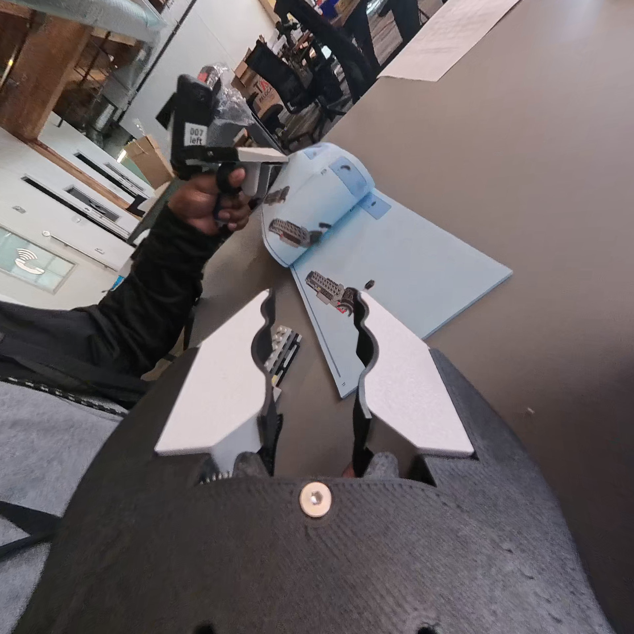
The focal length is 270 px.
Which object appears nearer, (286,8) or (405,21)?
(405,21)

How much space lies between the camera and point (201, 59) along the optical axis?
4909mm

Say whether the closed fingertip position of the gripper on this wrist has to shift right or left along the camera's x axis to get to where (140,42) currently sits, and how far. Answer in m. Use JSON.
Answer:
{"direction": "left", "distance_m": 3.280}

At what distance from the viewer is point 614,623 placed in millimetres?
79

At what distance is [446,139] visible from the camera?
0.24 m

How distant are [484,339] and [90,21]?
5.51 metres

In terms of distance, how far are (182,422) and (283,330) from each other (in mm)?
164

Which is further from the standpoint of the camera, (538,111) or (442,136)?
(442,136)

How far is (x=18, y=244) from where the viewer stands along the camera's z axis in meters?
3.23

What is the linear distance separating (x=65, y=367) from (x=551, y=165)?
0.49 meters

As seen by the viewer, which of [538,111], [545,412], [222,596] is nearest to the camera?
[222,596]

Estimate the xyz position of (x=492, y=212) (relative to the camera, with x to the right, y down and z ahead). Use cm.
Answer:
(11.5, -6.8, 17.4)

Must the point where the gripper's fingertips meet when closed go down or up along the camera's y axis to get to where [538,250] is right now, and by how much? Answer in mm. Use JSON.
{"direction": "up", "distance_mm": 21}

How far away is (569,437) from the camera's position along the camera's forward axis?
103 mm

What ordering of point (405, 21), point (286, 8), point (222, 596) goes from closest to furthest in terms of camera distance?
point (222, 596)
point (405, 21)
point (286, 8)

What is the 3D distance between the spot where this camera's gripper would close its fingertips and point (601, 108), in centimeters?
20.5

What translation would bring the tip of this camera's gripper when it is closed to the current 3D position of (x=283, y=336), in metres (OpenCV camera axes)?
(-0.027, 0.031, 0.076)

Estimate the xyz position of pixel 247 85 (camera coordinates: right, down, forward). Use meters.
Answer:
(-1.090, -3.655, 4.191)

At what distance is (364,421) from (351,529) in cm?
2.8

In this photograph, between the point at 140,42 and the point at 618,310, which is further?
the point at 140,42

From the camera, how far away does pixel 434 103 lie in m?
0.29

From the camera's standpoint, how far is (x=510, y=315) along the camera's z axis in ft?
0.45

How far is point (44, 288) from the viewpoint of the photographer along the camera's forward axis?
3.27 m

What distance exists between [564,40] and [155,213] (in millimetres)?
1959

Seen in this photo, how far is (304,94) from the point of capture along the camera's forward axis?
2707mm

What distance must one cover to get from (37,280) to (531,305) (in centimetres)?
473.0

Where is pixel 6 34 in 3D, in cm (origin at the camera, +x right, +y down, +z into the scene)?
(-426.0, -388.4, 365.3)
